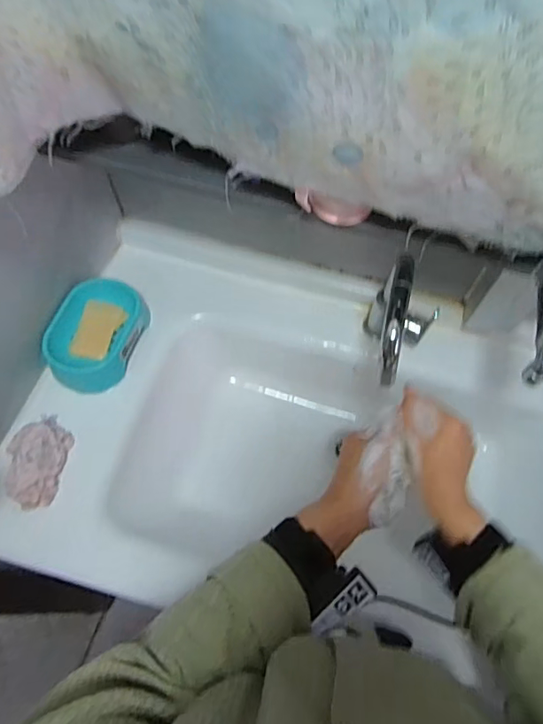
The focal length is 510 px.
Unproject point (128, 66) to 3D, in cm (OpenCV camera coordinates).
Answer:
(-12.1, -25.5, 42.3)

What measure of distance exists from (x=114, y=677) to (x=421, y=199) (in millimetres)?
426

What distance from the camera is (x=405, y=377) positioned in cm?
83.4

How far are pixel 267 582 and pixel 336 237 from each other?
0.508 metres

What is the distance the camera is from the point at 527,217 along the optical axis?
386mm

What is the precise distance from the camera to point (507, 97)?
1.037 feet

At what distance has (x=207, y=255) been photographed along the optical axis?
0.778 m

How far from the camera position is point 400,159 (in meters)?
0.383

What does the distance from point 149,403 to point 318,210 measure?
16.60 inches

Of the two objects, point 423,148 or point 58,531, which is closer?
point 423,148

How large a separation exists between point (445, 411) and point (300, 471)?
0.405 metres

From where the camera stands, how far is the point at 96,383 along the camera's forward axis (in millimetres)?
766

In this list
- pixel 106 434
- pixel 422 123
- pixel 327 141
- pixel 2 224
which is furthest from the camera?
pixel 106 434

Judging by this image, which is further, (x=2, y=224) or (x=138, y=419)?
(x=138, y=419)

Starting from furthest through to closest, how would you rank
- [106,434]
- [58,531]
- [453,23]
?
[106,434] → [58,531] → [453,23]

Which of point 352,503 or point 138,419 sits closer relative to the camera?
point 352,503

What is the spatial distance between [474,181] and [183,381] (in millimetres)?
562

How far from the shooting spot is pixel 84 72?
448mm

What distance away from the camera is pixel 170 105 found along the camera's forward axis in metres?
0.443

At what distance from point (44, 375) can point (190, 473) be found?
0.257m

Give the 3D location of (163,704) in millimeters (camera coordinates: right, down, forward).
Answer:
(-69, 225, 374)

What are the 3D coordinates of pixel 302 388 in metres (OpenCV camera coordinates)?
(0.057, 0.040, 0.878)

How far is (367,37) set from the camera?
316 millimetres
